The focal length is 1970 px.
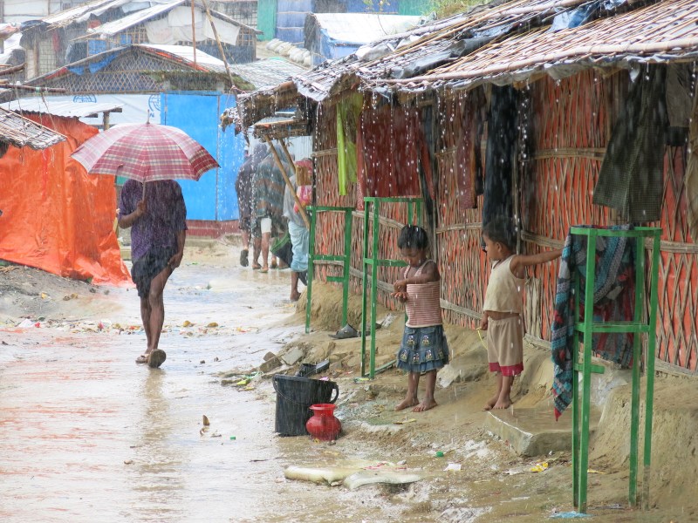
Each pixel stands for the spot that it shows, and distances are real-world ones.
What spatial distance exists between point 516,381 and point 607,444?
10.6 feet

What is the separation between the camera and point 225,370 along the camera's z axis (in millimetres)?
20766

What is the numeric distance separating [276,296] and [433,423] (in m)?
18.3

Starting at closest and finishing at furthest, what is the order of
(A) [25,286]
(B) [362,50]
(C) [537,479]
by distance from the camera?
(C) [537,479] → (B) [362,50] → (A) [25,286]

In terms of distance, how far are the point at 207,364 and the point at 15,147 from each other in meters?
12.2

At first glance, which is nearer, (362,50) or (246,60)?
(362,50)

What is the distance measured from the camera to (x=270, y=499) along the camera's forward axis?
1148cm

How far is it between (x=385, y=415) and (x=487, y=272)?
6.45 feet

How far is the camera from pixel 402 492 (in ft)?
37.0

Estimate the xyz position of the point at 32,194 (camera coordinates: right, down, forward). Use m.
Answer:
(-5.33, -1.12, 33.16)

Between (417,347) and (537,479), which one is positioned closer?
(537,479)

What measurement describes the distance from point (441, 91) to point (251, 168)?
78.0 feet

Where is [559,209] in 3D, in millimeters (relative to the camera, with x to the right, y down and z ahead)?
(1528, -376, 14273)

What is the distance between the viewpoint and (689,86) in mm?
10453

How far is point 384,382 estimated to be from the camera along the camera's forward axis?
1678 cm

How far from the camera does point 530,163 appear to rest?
49.6ft

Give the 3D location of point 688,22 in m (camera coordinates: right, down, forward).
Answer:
(1.54, -1.08, 8.91)

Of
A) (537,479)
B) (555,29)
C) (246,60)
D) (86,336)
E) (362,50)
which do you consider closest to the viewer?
(537,479)

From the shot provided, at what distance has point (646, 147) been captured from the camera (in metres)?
11.3

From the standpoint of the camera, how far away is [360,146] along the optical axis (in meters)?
18.4

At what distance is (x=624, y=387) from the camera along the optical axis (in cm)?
1187

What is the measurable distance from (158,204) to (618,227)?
11038 millimetres

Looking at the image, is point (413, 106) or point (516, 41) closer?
point (516, 41)
